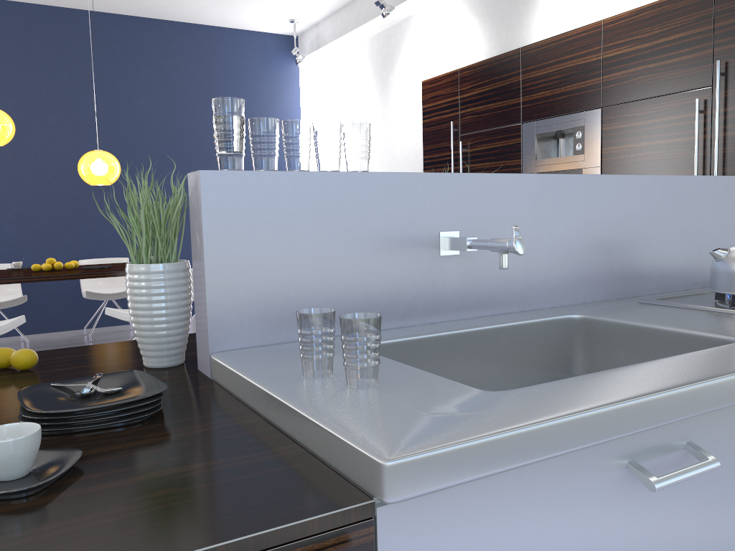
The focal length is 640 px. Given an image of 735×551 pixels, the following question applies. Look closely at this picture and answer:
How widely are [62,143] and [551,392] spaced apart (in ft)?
23.3

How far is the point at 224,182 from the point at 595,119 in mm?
3806

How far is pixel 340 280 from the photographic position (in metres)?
1.52

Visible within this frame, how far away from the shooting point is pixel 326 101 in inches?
326

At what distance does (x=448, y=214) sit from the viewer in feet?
5.47

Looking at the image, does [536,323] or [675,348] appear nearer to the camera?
[675,348]

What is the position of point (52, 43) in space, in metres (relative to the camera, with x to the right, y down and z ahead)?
(-3.36, -2.48, 6.80)

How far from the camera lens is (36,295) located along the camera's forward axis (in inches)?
271

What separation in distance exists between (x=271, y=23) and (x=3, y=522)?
25.1 ft

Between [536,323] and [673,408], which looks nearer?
[673,408]

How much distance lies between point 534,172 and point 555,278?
11.1ft

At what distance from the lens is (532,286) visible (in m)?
1.83

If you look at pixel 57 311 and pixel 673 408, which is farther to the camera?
pixel 57 311

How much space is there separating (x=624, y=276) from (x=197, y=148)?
6475mm

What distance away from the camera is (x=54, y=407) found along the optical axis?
1.03 meters

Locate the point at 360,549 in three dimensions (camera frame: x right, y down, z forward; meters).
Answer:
(-0.01, 0.33, 0.76)

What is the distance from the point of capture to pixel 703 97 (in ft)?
12.5

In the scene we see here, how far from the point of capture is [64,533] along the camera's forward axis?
707 millimetres

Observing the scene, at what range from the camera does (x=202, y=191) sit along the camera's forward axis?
1.34 m

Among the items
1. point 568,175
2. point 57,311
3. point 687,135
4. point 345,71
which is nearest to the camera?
point 568,175

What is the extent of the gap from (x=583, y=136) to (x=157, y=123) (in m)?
4.93

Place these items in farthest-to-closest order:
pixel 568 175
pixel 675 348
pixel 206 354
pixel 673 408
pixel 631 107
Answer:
1. pixel 631 107
2. pixel 568 175
3. pixel 675 348
4. pixel 206 354
5. pixel 673 408

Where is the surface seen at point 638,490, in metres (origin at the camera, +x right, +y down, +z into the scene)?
(0.43, 0.34, 1.02)
